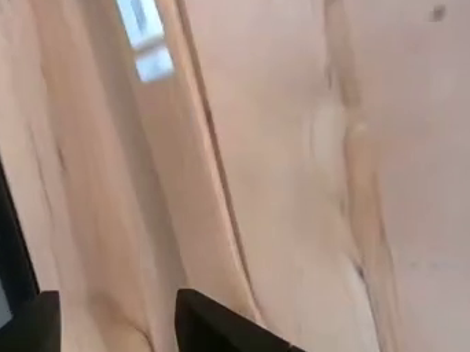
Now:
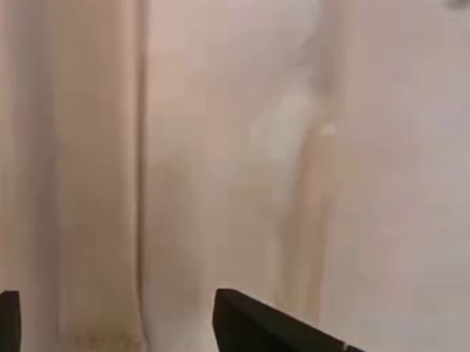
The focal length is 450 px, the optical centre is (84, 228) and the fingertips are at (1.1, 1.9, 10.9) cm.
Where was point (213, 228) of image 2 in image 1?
[290, 217]
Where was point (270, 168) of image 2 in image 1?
[322, 163]
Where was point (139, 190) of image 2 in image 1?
[228, 202]
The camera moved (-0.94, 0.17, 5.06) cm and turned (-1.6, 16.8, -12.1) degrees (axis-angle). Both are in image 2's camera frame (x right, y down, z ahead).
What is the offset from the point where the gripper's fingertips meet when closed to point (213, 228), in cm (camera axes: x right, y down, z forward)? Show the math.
In image 1: (290, 217)
Lens distortion: small
Without the rotation = (290, 217) rotated by (1.6, -16.8, 12.1) degrees = (146, 232)
Shift in x = 146 - 213 = -67 px
Pixels from centre = 146 - 84 = 62 px
Depth = (focal length · move right - pixels from centre · move ahead) / shift = (450 · (-0.94) - 62 · 5.06) / (-67) = (-423 - 313.72) / (-67) = -736.72 / (-67) = 11.0 cm
Right of the camera = (x - centre x) · depth / focal length = (213 - 84) · 11.0 / 450 = 3.2 cm
Down from the camera = (y - centre y) · depth / focal length = (228 - 228) · 11.0 / 450 = 0.0 cm
From the fingertips = (right, down, depth) - fingertips = (3.2, 0.0, 11.0) - (1.1, 1.9, 10.9) = (2.1, -1.9, 0.1) cm
Between the fingers? maybe
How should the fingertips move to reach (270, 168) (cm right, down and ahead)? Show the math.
In image 1: (322, 163)
Lens distortion: small
Without the rotation = (322, 163) rotated by (1.6, -16.8, 12.1) degrees = (182, 191)
Shift in x = 182 - 270 = -88 px
Pixels from centre = 182 - 84 = 98 px
Depth = (focal length · move right - pixels from centre · move ahead) / shift = (450 · (-0.94) - 98 · 5.06) / (-88) = (-423 - 495.88) / (-88) = -918.88 / (-88) = 10.4 cm
Right of the camera = (x - centre x) · depth / focal length = (270 - 84) · 10.4 / 450 = 4.3 cm
Down from the camera = (y - centre y) · depth / focal length = (168 - 228) · 10.4 / 450 = -1.4 cm
From the fingertips = (right, down, depth) - fingertips = (4.3, -1.4, 10.4) - (1.1, 1.9, 10.9) = (3.2, -3.3, -0.5) cm
Between the fingers? no
